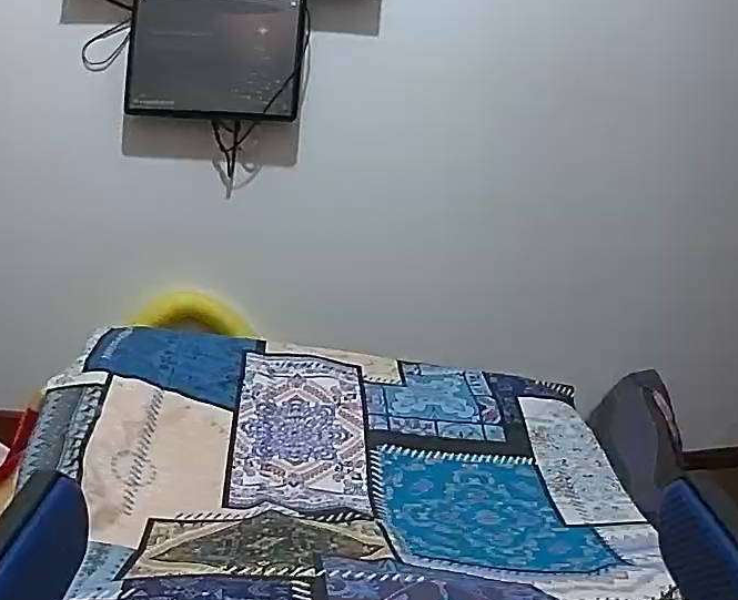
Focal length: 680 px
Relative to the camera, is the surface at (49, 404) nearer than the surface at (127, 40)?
Yep.
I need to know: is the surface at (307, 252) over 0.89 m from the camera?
Yep.
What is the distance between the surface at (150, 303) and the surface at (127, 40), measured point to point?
0.64 m.
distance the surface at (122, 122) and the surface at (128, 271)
0.36 m.
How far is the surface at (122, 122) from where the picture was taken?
1.49 m.
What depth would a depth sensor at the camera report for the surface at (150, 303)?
1.60 m.
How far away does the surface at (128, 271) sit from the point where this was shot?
1.58 m.
